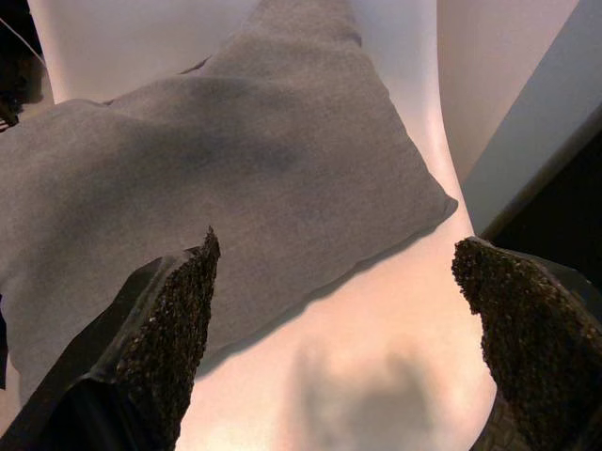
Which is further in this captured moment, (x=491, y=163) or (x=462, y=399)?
(x=491, y=163)

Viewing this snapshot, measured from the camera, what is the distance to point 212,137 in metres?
0.28

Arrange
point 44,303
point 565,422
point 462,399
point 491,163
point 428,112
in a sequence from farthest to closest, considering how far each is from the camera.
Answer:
point 491,163, point 428,112, point 462,399, point 44,303, point 565,422

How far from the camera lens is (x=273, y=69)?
304 mm

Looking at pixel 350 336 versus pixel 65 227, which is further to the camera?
pixel 350 336

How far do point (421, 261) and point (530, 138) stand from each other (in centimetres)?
21.5

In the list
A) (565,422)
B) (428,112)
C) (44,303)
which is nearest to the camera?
(565,422)

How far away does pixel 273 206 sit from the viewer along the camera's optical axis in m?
0.28

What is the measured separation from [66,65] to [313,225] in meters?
0.28

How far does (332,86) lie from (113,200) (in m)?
0.19

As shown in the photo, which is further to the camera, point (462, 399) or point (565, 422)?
point (462, 399)

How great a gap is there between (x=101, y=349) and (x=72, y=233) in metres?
0.23

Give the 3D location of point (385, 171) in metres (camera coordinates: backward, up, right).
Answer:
(-0.317, 0.039, 0.066)

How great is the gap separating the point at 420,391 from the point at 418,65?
0.977ft

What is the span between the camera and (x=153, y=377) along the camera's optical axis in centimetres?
6.7

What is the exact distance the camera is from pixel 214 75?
30.4 cm

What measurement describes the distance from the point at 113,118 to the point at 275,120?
0.12 m

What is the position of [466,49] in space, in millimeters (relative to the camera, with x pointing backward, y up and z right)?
(-426, 189, 179)

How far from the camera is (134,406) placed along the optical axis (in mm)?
61

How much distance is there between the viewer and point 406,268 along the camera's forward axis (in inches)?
14.66

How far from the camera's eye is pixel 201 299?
0.10 m

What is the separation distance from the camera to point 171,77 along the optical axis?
1.050ft

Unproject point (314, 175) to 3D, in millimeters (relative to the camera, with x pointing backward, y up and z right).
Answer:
(-293, 33, 7)
